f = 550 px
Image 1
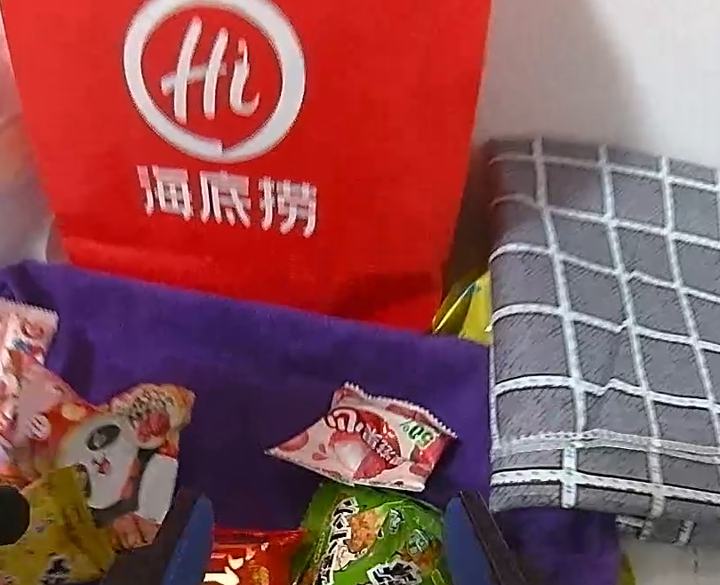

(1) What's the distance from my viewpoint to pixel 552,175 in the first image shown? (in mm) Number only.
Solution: 312
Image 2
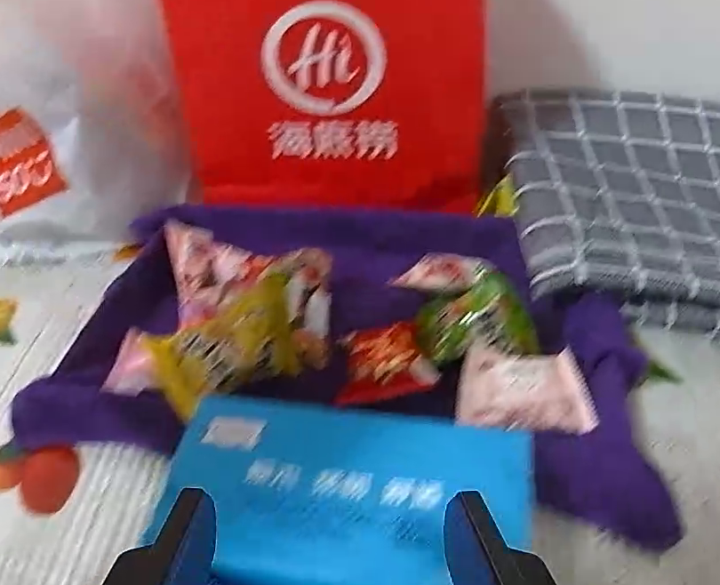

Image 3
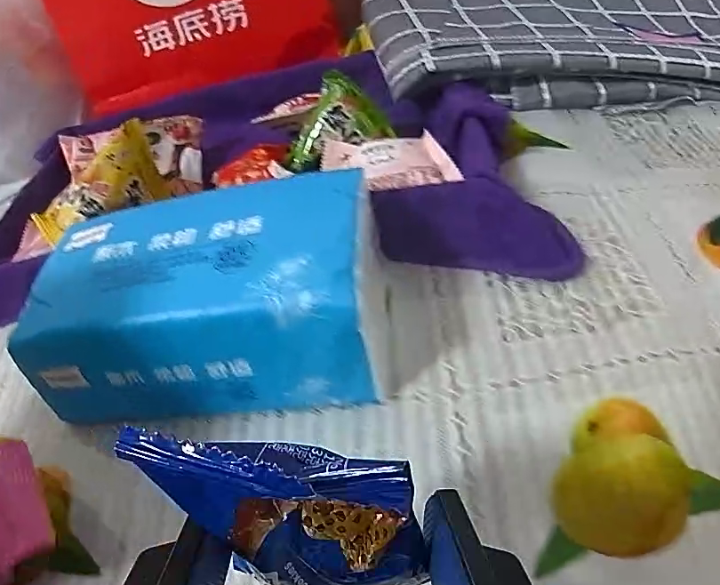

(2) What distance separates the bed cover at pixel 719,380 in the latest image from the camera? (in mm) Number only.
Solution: 187
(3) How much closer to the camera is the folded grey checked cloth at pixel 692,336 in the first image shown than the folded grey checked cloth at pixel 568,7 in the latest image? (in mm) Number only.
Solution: 133
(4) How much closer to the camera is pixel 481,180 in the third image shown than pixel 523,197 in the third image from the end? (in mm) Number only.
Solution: 55
